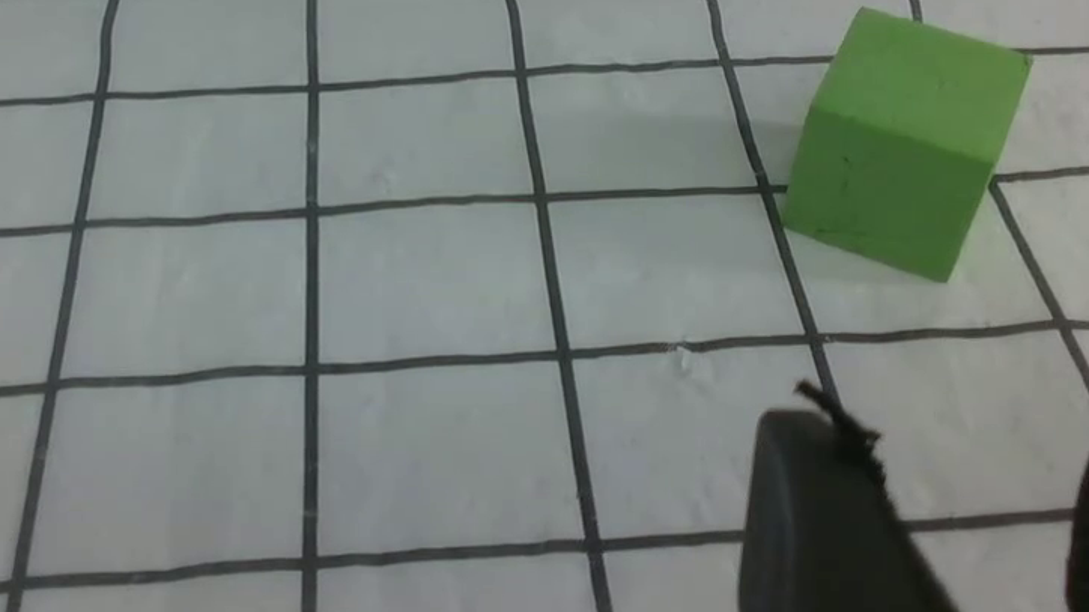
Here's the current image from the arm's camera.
[request] Can you estimate how wide the green cube actually is? No need to be exact. Don't use digits.
[reply] three centimetres
[request] Please report the distance between the lens and the green cube. No need to be exact. Don't use digits.
[reply] twenty-six centimetres
